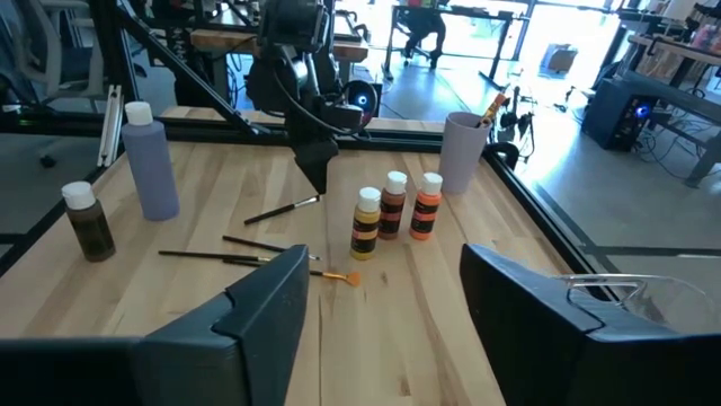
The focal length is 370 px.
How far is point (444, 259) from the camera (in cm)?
51.3
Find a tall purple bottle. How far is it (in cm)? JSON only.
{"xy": [143, 130], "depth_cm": 45.6}
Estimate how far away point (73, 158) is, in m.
2.251
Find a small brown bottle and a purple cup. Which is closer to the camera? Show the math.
Small brown bottle: at (83, 209), depth: about 40.9 cm
Purple cup: at (464, 137), depth: about 60.6 cm
Comparison: 40.9 < 60.6
Closer: small brown bottle
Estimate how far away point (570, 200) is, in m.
2.359
